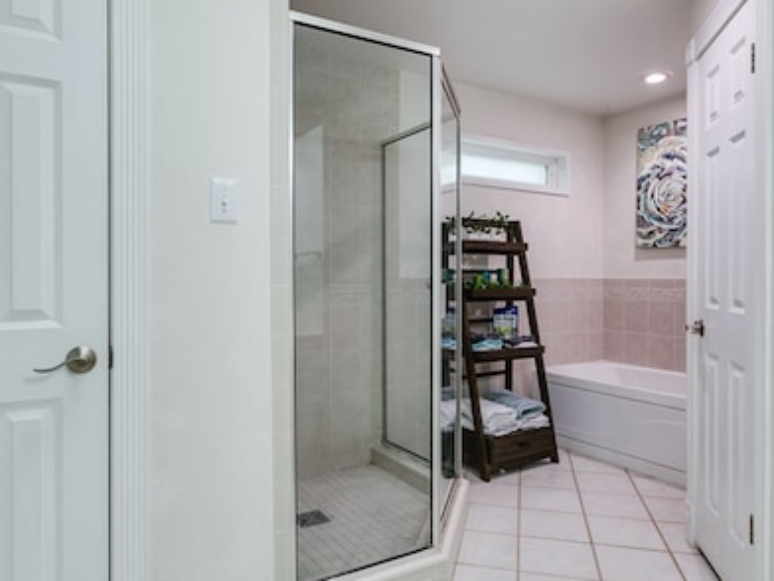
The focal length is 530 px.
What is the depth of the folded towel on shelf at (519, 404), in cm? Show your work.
Opposite edges: (484, 395), (547, 415)
Actual size ≈ 40.1 cm
Size in pixels = √((547 − 484)² + (415 − 395)²) = 66 px
Distance from the camera = focal length × actual size ÷ size in pixels = 530 × 40.1 ÷ 66 = 322.0 cm
